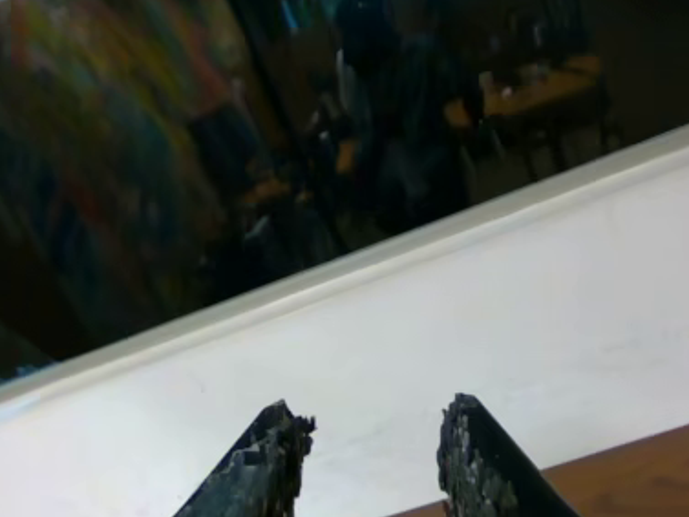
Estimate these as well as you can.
Q: Pixel 667,158 or pixel 273,218: which one is farther away from the camera?
A: pixel 273,218
Q: Give me the depth of pixel 571,428. Use inches. Roughly is fine.
A: 31 inches
Q: For this image, determine the depth of pixel 132,358. Use inches. Roughly is fine.
A: 31 inches
Q: how far away is pixel 233,35 from the camera in this shot
Use inches. Roughly is fine.
A: 28 inches
Q: Depth of pixel 381,28 from the viewer? Use inches. Roughly is fine.
A: 27 inches
Q: what is distance between pixel 273,218 and pixel 571,428
Use inches. Roughly is fine.
A: 19 inches
